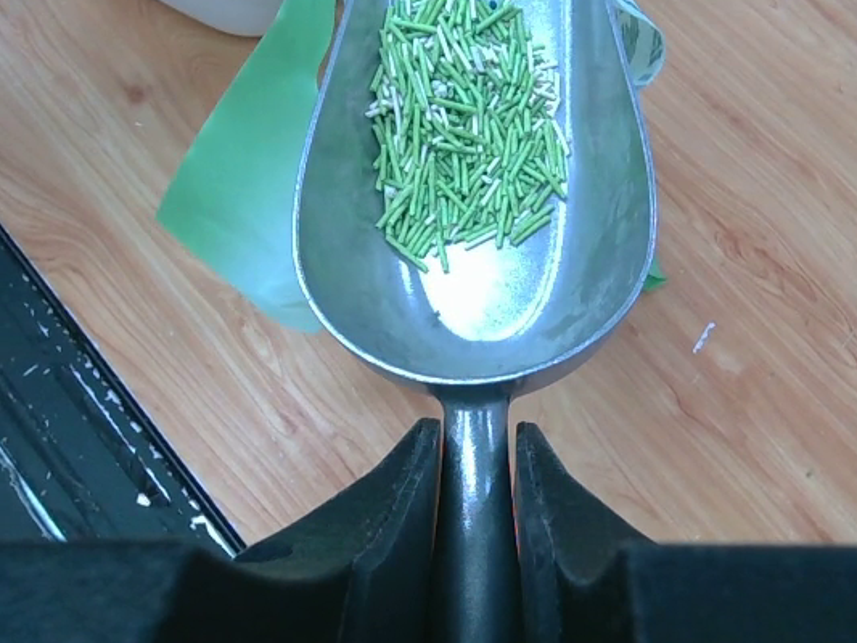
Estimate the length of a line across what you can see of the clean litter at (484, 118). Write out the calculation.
Physical span ~ 4.9 cm
Edge pixels: (371, 128), (555, 112)
Apparent span = sqrt((555 - 371)**2 + (128 - 112)**2) = 185 px
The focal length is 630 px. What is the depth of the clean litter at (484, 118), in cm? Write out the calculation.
Distance = focal length * physical span / apparent span = 630 * 4.9 / 185 = 16.7 cm
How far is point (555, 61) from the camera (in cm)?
16.9
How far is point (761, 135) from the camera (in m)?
0.466
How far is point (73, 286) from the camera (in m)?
0.378
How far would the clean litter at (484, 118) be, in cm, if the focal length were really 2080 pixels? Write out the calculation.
Distance = focal length * physical span / apparent span = 2080 * 4.9 / 185 = 55.1 cm
